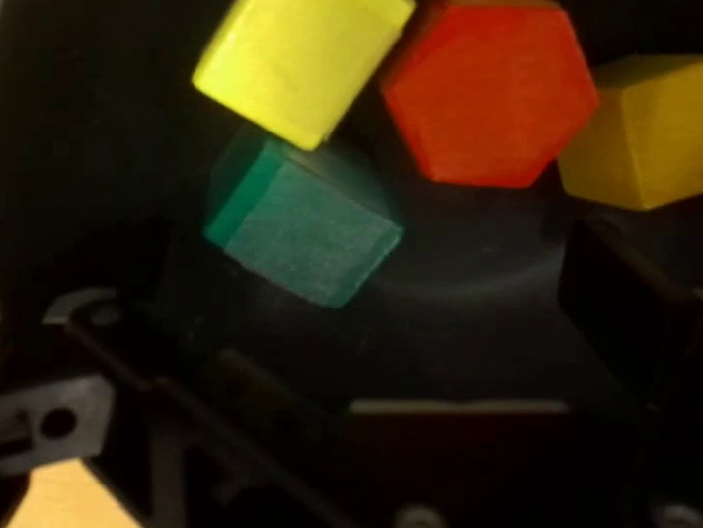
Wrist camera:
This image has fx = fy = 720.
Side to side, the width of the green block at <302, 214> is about 0.041m.
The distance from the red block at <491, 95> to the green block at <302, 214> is 0.043m.
